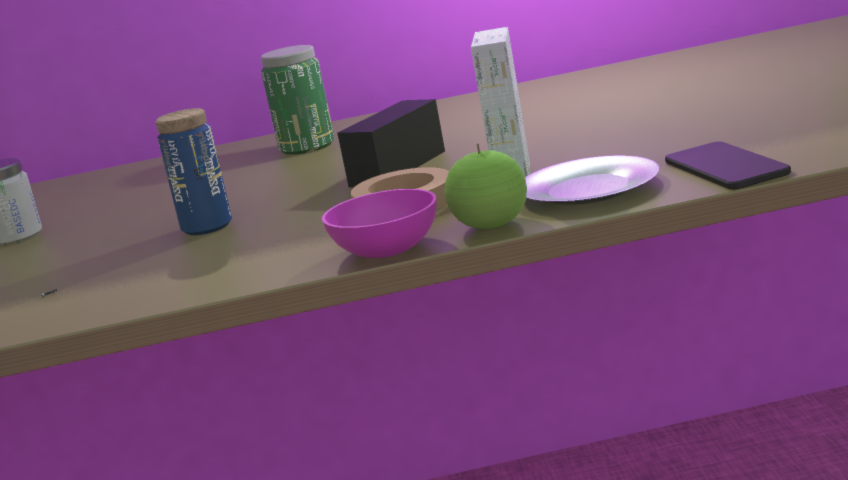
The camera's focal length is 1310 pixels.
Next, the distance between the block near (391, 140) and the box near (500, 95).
About 0.20 m
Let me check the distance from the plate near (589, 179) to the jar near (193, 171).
About 0.44 m
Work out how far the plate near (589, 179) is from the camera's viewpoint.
About 1.42 m
